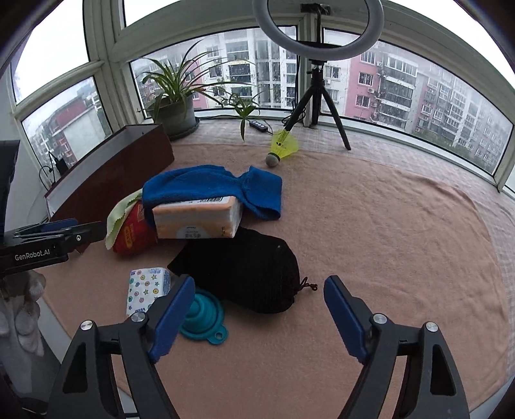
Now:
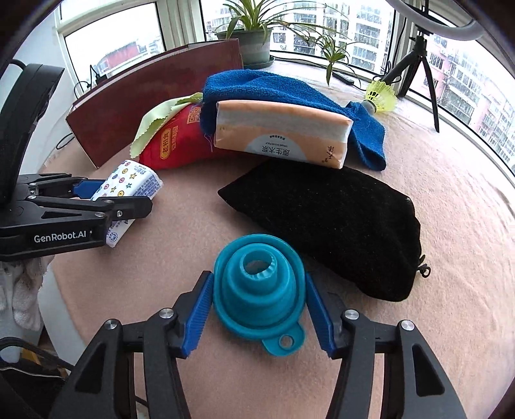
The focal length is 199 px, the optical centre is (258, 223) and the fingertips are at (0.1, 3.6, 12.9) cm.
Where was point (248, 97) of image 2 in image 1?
[169, 200]
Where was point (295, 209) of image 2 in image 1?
[209, 271]
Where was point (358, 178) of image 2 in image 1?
[249, 238]
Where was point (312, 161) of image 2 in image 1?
[215, 237]
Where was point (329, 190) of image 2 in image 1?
[227, 254]
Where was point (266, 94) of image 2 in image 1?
[179, 196]
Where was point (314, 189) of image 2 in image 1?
[219, 256]
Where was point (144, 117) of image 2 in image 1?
[108, 218]
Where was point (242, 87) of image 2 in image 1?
[164, 194]
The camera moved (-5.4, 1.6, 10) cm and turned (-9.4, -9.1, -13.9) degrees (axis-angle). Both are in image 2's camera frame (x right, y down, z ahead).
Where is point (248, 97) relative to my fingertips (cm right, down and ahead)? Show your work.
Same point in image 1: (169, 200)
Lens distortion: too large to triangulate
Depth by eye ≈ 14.3 cm
Right of the camera ≈ -0.9 cm
Down from the camera ≈ -10.7 cm
Offset = (right, down, depth) - fingertips = (-0.9, -10.7, 14.3) - (0.1, 3.6, 12.9) = (-1.0, -14.3, 1.4) cm
Between the fingers? no
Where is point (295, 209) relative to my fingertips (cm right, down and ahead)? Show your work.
Same point in image 1: (209, 271)
Lens distortion: too large to triangulate
Depth by eye ≈ 13.3 cm
Right of the camera = (x - centre x) × depth / focal length = (295 - 258) × 13.3 / 199 = 2.5 cm
Down from the camera = (y - centre y) × depth / focal length = (209 - 223) × 13.3 / 199 = -0.9 cm
Offset = (right, down, depth) - fingertips = (2.5, -0.9, 13.3) - (0.1, 3.6, 12.9) = (2.4, -4.5, 0.4) cm
Between the fingers? no
